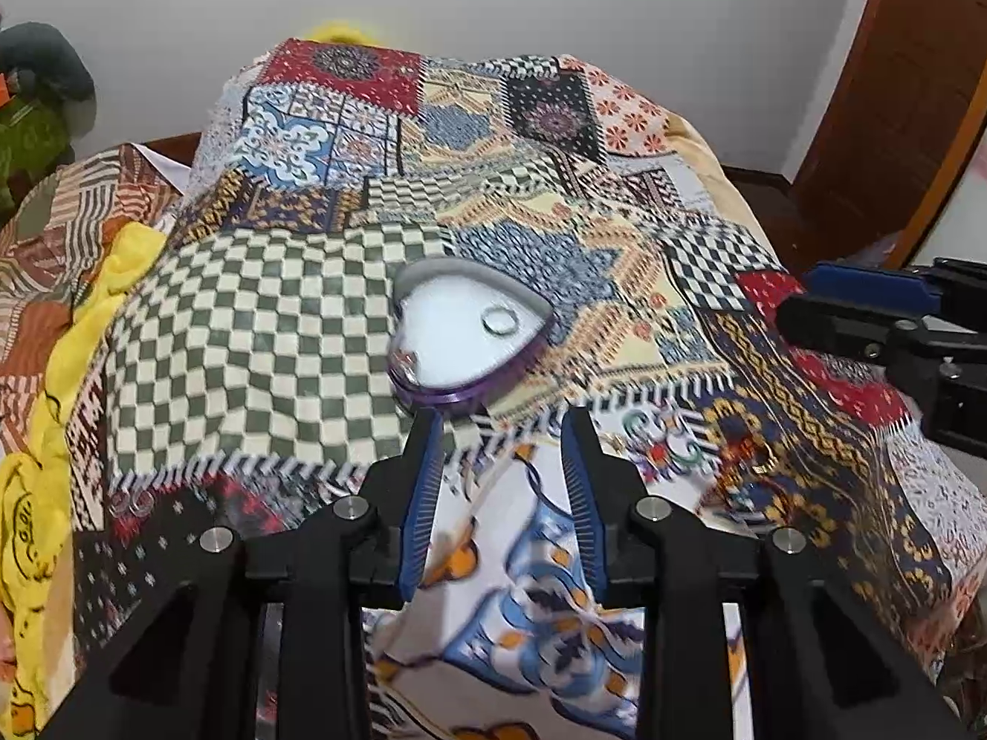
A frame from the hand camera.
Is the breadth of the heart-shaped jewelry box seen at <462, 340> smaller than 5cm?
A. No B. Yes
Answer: A
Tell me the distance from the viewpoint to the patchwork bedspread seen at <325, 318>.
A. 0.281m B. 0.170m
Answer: A
